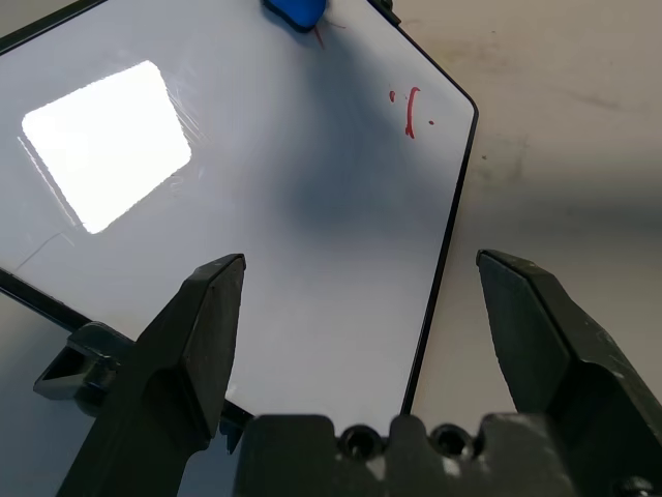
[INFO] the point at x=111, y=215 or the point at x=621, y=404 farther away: The point at x=111, y=215
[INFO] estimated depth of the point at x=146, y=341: 0.08 metres
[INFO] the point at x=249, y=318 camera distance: 0.15 metres
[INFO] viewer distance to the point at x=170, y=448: 0.07 metres
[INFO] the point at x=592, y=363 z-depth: 0.07 metres
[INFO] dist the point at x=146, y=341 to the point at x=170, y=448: 0.02 metres
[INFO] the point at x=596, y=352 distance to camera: 0.08 metres
